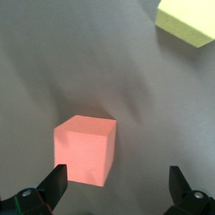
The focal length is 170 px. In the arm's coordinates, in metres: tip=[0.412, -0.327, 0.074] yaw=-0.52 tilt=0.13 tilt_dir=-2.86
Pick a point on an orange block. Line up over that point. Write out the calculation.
Orange block: pixel (86, 149)
Going straight down, the gripper lands at: (127, 142)
Error right in the image ≈ -0.039 m
Error up in the image ≈ 0.014 m, after correcting for the viewing angle (in raw pixels, the point is below the landing spot)
Image right, in the arm's axes = (cos(yaw), sin(yaw)) = (cos(-0.52), sin(-0.52)) = (0.868, -0.497)
Image up, in the arm's axes = (-sin(yaw), cos(yaw)) = (0.497, 0.868)
Move = error right · image right + error up · image up = -0.039 · (0.868, -0.497) + 0.014 · (0.497, 0.868) = (-0.027, 0.032) m
Target = tip + move = (0.412, -0.327) + (-0.027, 0.032) = (0.385, -0.295) m
Length of the move = √((-0.027)² + 0.032²) = 0.042 m
Lined up before moving (within 0.02 m)? 0.042 ≥ 0.02, so no
